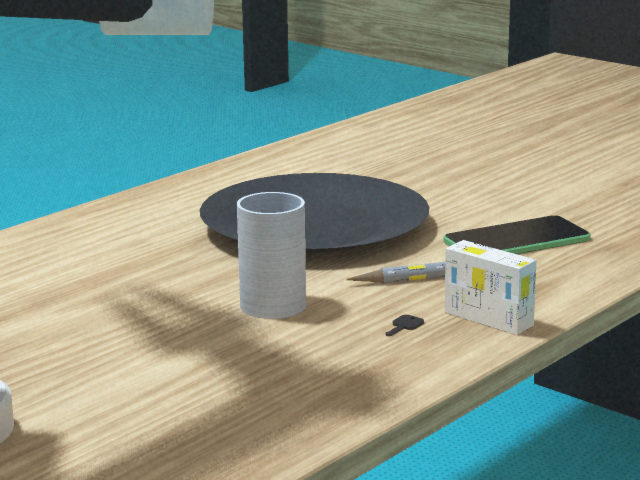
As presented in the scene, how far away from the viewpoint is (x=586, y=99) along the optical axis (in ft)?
7.153

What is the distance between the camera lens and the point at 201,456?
1.174 metres

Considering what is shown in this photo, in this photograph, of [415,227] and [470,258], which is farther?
[415,227]

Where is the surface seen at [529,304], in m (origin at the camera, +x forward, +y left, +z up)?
(1.391, -0.199, -0.061)

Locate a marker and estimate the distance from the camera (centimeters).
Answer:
[403, 273], 150.8 centimeters

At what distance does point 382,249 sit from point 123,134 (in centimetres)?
273.0

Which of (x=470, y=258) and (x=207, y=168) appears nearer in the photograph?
(x=470, y=258)

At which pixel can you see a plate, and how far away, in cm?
[328,208], 172.1 cm

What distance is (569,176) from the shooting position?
1.837 m

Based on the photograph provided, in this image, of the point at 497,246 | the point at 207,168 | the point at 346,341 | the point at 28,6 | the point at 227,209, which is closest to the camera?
the point at 28,6

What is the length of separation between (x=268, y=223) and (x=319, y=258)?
0.640 ft

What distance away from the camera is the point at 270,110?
14.653ft

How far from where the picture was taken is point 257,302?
1.427 m

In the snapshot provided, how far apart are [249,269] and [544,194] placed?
0.497 m

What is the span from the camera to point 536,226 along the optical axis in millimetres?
1643

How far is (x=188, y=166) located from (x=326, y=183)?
2.213 meters

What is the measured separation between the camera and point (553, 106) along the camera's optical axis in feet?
7.039

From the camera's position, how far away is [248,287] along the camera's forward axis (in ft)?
4.685

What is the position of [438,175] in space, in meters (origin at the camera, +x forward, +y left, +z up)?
(1.847, -0.149, 0.081)
